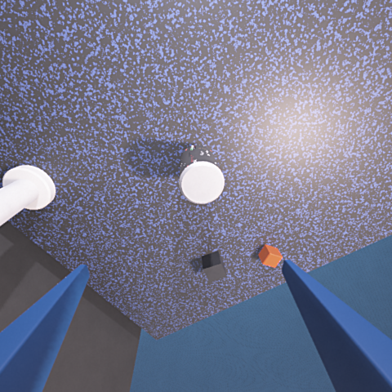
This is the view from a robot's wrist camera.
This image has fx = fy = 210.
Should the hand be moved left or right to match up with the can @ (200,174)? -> Confirmed: right.
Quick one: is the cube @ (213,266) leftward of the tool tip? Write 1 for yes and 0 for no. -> 0
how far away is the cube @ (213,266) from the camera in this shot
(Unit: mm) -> 474 mm.
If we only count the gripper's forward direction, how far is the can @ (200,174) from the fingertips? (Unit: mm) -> 192 mm more.
